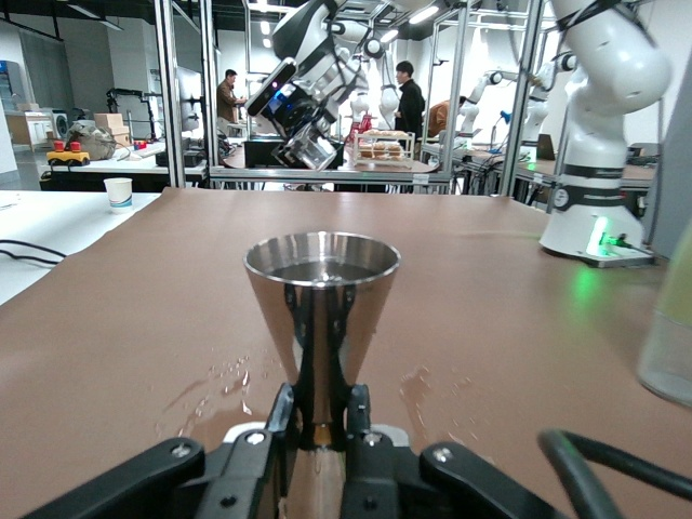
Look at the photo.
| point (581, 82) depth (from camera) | 78.1 centimetres |
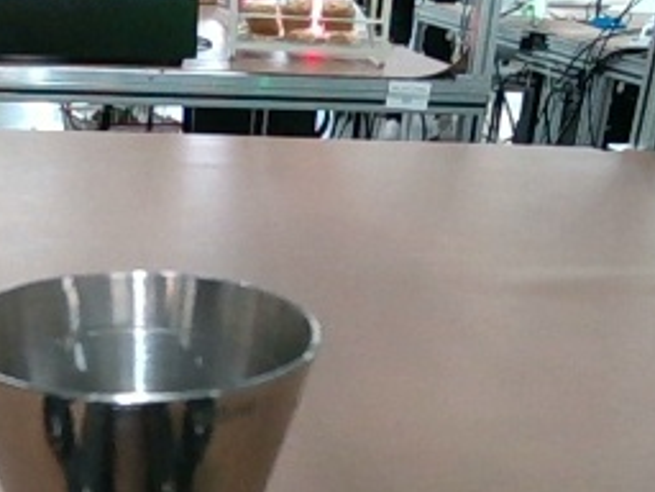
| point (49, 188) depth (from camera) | 93.7 centimetres |
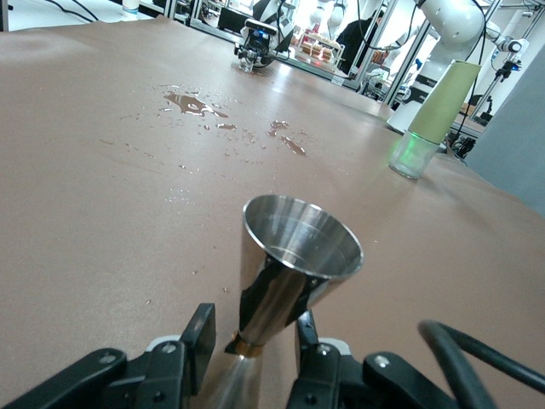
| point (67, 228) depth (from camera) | 23.9 centimetres |
